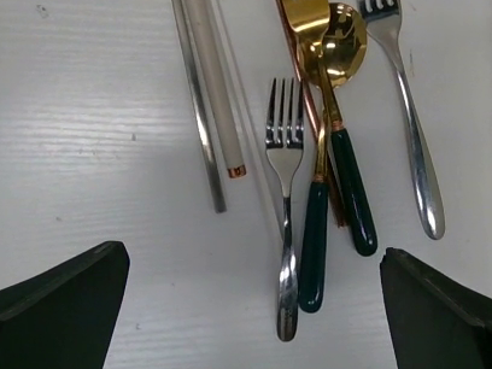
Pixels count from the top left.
Prompt: If I push the gold spoon at (333, 42) from its right side, will it move away from the centre or toward the centre of the photo?
[A] away from the centre [B] toward the centre
Response: [B]

Prompt: Asked to hand over the right-hand one of the two as seen in the picture, which would you give, the larger silver fork at (392, 42) or the gold fork at (299, 0)?
[A] the gold fork [B] the larger silver fork
Response: [B]

Prompt: Scanning the photo from the right edge inward, does the gold fork at (299, 0) show up earlier than the larger silver fork at (392, 42)?
[A] no [B] yes
Response: [A]

Prompt: With y measured upward from the image's bottom edge, which of the small silver fork at (285, 140) or the larger silver fork at (392, 42) comes first when sorting by y ascending?
[A] the larger silver fork [B] the small silver fork
Response: [B]

